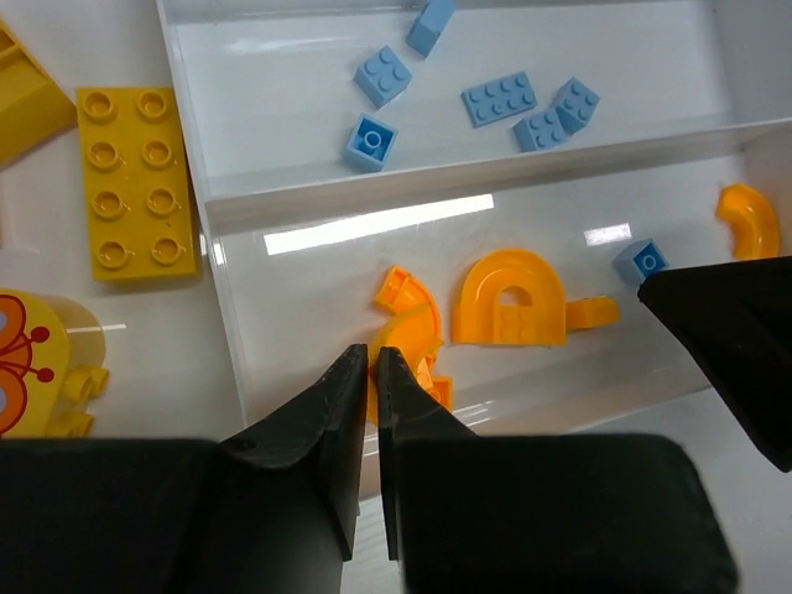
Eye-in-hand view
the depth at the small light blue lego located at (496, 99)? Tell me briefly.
Measured from the camera, the small light blue lego located at (496, 99) is 0.207 m away.
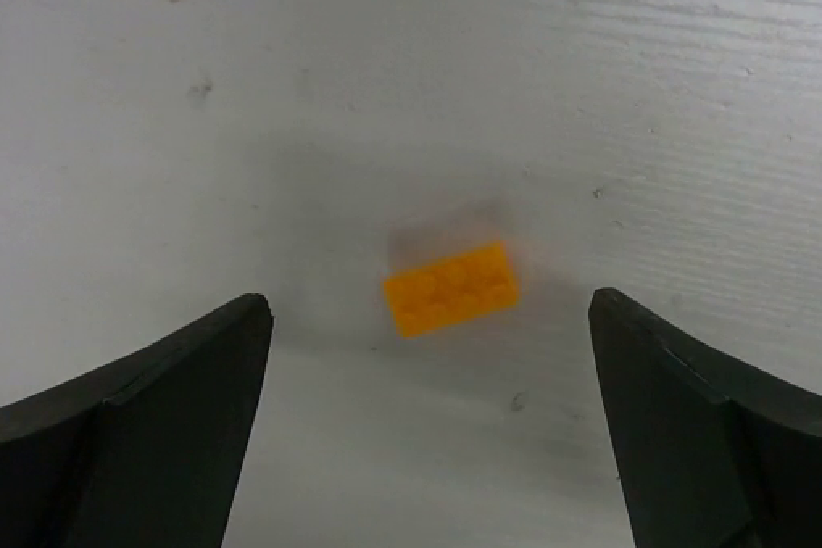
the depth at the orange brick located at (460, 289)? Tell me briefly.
Measured from the camera, the orange brick located at (460, 289) is 0.162 m away.
